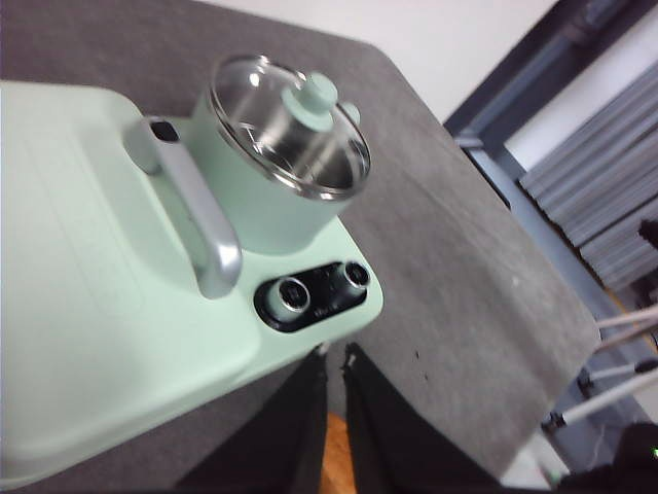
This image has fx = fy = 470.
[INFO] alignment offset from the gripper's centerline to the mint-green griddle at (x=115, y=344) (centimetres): left by 12.5; down by 7.2
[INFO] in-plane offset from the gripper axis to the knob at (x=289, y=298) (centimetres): left by 3.9; down by 9.8
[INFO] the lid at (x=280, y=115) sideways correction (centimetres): left by 4.7
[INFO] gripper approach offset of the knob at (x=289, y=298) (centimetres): 23.0
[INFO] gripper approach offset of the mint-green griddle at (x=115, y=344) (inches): 4.8
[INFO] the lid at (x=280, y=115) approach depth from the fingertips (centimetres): 29.2
